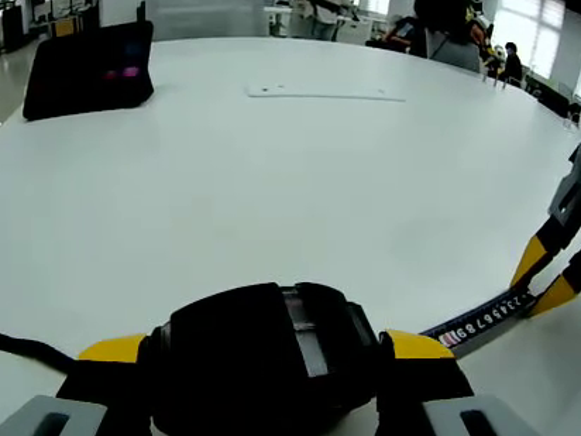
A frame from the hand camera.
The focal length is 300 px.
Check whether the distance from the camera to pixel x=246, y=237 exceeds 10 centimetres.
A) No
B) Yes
B
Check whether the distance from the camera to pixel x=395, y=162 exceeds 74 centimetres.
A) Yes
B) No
B
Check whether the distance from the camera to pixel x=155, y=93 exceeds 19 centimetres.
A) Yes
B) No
A
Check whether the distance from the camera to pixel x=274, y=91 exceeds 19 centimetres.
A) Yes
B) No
A
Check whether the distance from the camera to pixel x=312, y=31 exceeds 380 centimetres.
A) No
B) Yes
A
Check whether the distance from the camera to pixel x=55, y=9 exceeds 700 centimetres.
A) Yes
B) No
B
